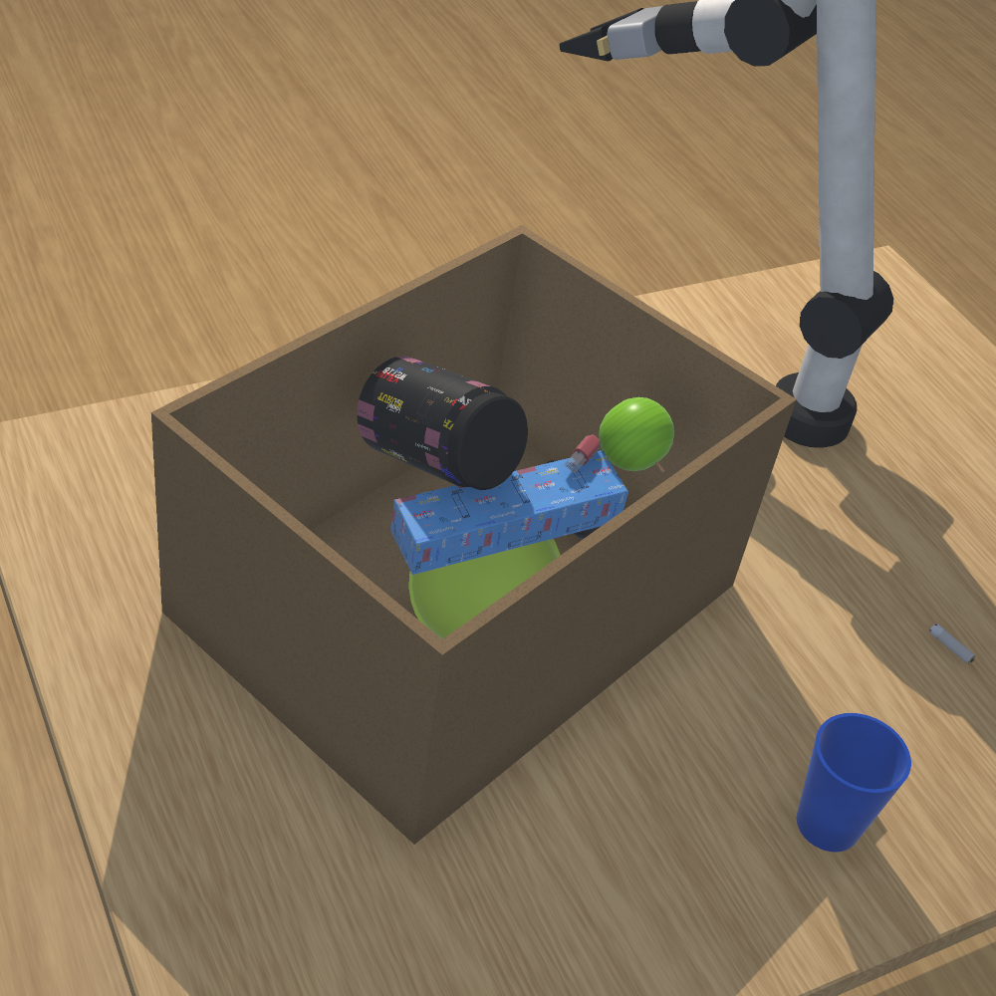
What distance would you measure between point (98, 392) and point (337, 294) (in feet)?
1.725

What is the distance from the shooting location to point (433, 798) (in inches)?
42.40

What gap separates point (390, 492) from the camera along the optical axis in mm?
1360

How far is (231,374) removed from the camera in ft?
3.669

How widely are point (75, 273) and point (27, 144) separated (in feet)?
1.532

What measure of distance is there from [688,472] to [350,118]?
8.052 feet

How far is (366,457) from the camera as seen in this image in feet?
4.315

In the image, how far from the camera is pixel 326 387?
3.967 ft

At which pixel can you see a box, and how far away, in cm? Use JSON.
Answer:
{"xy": [506, 513], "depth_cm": 117.1}

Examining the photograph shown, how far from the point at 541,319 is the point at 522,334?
3.4 centimetres

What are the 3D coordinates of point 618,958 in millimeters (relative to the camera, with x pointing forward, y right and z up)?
(1054, 85, -327)

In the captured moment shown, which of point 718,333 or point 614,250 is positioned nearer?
point 718,333

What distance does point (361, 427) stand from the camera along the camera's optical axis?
3.969ft

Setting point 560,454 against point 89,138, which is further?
point 89,138

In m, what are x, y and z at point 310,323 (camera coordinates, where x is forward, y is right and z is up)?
(2.810, -0.355, 0.331)

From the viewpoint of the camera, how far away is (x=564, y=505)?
1.185 meters

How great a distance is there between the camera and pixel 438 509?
116.5cm

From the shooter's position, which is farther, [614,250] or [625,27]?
[614,250]

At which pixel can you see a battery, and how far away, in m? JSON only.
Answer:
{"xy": [952, 643], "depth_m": 1.300}
